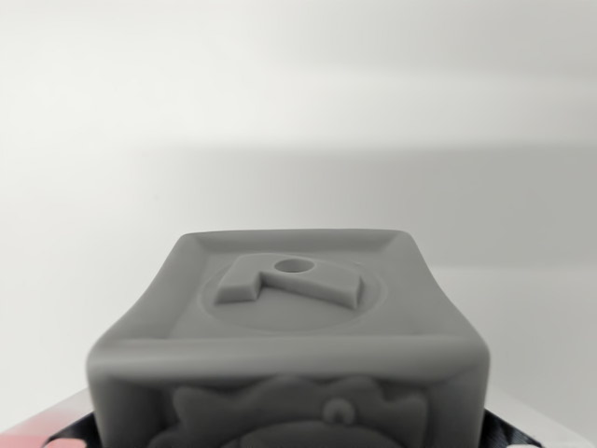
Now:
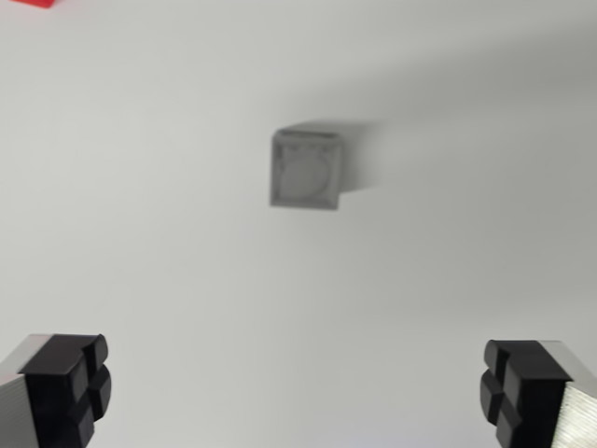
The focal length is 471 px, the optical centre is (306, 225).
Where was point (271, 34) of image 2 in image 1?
[410, 131]
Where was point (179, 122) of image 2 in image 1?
[205, 227]
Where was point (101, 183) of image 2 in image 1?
[40, 286]
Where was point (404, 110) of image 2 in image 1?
[578, 306]
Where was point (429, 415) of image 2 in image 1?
out of view
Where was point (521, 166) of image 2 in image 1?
out of view
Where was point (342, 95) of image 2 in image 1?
[490, 258]
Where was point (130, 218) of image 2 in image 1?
[75, 352]
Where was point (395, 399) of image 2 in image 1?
out of view
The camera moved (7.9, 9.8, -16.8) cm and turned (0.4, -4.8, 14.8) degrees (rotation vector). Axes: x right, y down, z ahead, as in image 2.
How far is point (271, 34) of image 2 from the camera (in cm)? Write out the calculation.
In image 1: (410, 131)
Lens distortion: small
Corrected for the turn = (410, 131) rotated by (-0.4, 4.8, -14.8) degrees = (424, 104)
Disparity in x = 424 - 271 = 153 px
Pixels from centre = 424 - 306 = 118 px
Depth = (focal length × move right - pixels from centre × move ahead) / disparity = (471 × 7.9 - 118 × (-16.8)) / 153 = (3720.9 - (-1982.4)) / 153 = 5703.3 / 153 = 37.3 cm
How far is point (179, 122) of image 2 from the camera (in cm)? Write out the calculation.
In image 1: (205, 227)
Lens distortion: small
Corrected for the turn = (205, 227) rotated by (-0.4, 4.8, -14.8) degrees = (249, 251)
Disparity in y = 251 - 122 = 129 px
Pixels from centre = 251 - 225 = 26 px
Depth = (focal length × move down - pixels from centre × move ahead) / disparity = (471 × 9.8 - 26 × (-16.8)) / 129 = (4615.8 - (-436.8)) / 129 = 5052.6 / 129 = 39.2 cm
